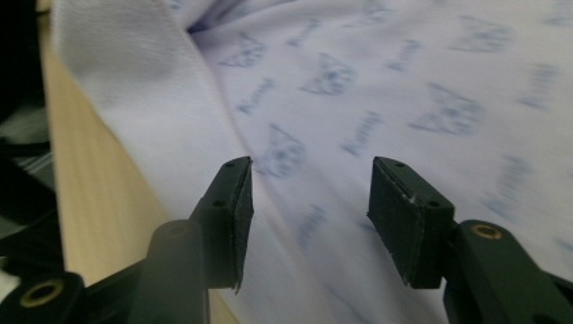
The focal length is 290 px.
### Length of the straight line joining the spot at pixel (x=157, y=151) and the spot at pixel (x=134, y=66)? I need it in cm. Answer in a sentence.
They're about 6.1 centimetres apart.

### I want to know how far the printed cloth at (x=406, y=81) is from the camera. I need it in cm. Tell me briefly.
Maybe 15.5 centimetres.

